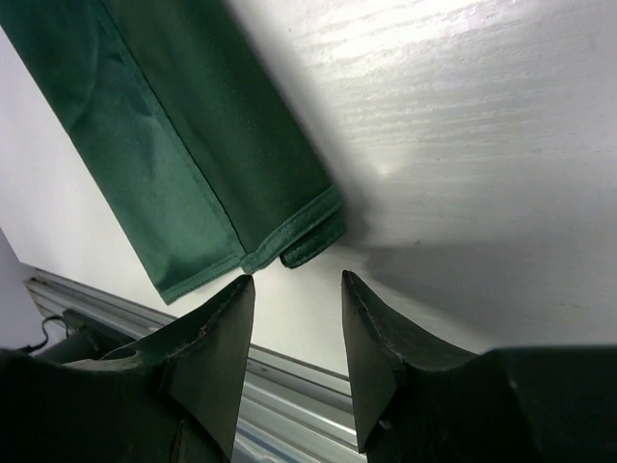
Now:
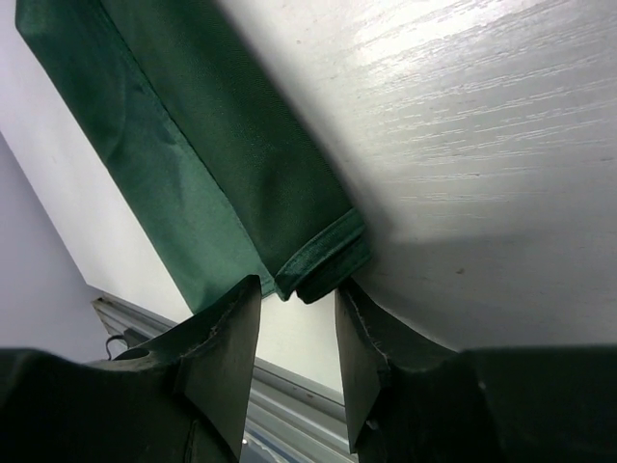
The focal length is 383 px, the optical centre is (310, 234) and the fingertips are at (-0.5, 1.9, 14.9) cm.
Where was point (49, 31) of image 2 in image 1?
out of view
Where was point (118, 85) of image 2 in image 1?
[89, 50]
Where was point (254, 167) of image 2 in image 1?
[235, 144]
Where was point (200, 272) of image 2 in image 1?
[165, 245]
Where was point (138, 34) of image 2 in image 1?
[124, 3]
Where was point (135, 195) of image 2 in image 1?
[98, 164]
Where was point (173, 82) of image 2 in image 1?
[160, 56]
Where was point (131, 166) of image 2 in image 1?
[97, 135]
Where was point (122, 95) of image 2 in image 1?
[94, 61]
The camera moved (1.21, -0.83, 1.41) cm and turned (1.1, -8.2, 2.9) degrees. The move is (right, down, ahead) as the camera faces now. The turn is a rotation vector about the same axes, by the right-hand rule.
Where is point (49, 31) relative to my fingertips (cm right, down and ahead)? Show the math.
In image 1: out of view, so can't triangulate
Depth: about 22.7 cm
Right of the camera: about -15.7 cm
Down from the camera: about -12.2 cm
From the fingertips = (right, down, depth) - fingertips = (-15.7, -12.2, 22.7) - (-0.5, 1.9, 14.9) = (-15.2, -14.1, 7.8) cm
Between the fingers? no
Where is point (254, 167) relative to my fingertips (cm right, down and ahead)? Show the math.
In image 1: (235, 144)
Lens distortion: small
Without the rotation = (235, 144) rotated by (-1.1, 8.2, -2.9) degrees = (287, 156)
Disparity in x = 287 - 254 = 33 px
Pixels from centre = 287 - 310 = -23 px
Depth = (focal length * move right - pixels from centre * move ahead) / disparity = (383 * 1.21 - (-23) * 1.41) / 33 = (463.43 - (-32.43)) / 33 = 495.86 / 33 = 15.0 cm
Right of the camera = (x - centre x) * depth / focal length = (254 - 310) * 15.0 / 383 = -2.2 cm
Down from the camera = (y - centre y) * depth / focal length = (167 - 234) * 15.0 / 383 = -2.6 cm
From the fingertips = (right, down, depth) - fingertips = (-2.2, -2.6, 15.0) - (-0.5, 1.9, 14.9) = (-1.7, -4.5, 0.1) cm
Between the fingers? no
